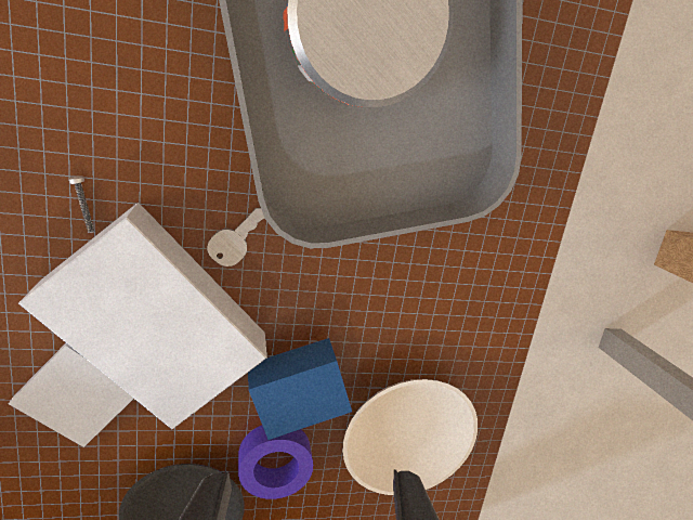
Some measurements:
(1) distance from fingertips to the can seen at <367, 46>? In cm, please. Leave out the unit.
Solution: 20.4
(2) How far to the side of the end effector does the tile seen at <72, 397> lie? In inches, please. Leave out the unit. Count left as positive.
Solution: 6.5
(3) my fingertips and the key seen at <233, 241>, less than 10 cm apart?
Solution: no
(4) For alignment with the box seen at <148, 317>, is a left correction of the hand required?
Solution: yes
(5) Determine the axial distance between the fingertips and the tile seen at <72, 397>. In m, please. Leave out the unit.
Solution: 0.153
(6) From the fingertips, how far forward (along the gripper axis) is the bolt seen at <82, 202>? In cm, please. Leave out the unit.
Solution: 17.6
